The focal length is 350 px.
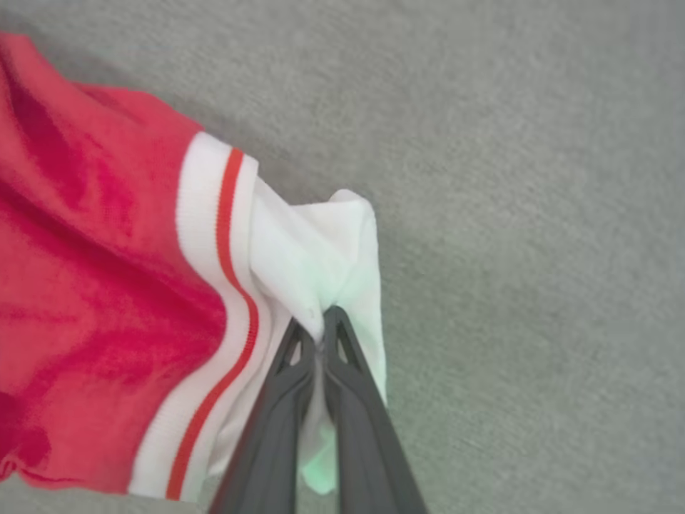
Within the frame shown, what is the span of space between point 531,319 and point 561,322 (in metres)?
0.01

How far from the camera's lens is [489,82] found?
161 millimetres

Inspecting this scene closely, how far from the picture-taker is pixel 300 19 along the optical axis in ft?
0.48

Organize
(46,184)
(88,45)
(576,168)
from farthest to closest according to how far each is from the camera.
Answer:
(576,168), (88,45), (46,184)

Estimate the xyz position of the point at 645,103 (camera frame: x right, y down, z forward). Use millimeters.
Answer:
(147, -75, 179)

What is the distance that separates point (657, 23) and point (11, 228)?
1.020ft

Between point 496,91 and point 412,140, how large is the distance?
47 millimetres

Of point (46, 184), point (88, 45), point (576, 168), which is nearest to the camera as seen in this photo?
point (46, 184)

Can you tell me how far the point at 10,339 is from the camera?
105mm

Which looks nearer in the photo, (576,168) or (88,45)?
(88,45)

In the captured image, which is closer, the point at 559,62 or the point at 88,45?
the point at 88,45

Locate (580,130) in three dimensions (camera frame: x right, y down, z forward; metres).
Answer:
(0.108, -0.058, 0.168)

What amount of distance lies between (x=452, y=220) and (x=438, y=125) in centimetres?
4.1

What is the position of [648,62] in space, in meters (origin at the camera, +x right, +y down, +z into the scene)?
(0.154, -0.098, 0.184)

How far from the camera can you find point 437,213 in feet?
0.49

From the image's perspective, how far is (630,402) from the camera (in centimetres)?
16.3

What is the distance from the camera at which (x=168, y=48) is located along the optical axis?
136 millimetres

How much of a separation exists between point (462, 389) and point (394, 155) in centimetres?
10.0

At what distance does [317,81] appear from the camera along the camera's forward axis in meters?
0.14

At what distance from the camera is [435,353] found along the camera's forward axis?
14.6 centimetres

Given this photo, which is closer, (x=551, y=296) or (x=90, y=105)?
(x=90, y=105)

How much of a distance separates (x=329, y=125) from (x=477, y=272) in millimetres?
86

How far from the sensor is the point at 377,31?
0.502ft
